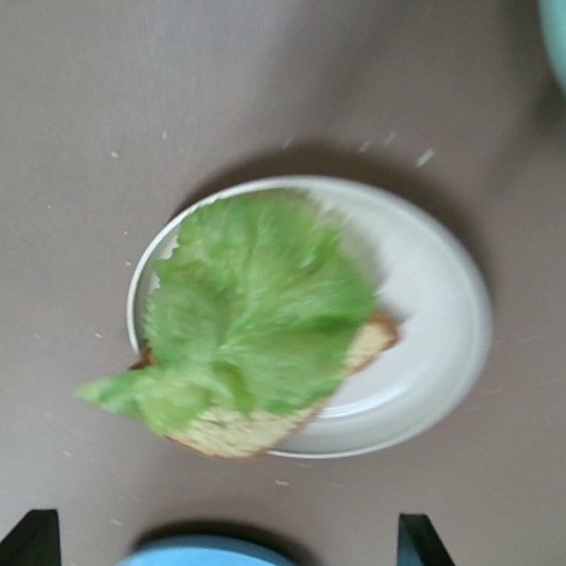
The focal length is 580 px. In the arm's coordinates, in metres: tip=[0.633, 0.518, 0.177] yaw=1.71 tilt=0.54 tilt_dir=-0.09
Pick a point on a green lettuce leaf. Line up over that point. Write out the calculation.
Green lettuce leaf: pixel (260, 303)
Spot straight below the gripper: (283, 272)
Gap right in the image ≈ -0.010 m
Gap up in the image ≈ -0.015 m
Image right, in the arm's axes = (cos(yaw), sin(yaw)) = (cos(1.71), sin(1.71)) = (-0.139, 0.990)
Image up, in the arm's axes = (-sin(yaw), cos(yaw)) = (-0.990, -0.139)
Move = gap right × image right + gap up × image up = -0.010 × (-0.139, 0.990) + (-0.015) × (-0.990, -0.139) = (0.016, -0.008) m
New position = tip + move = (0.633, 0.518) + (0.016, -0.008) = (0.649, 0.510) m
Distance to move = √(0.016² + (-0.008)²) = 0.018 m
Lined up to begin with (within 0.02 m)? 0.018 < 0.02, so yes
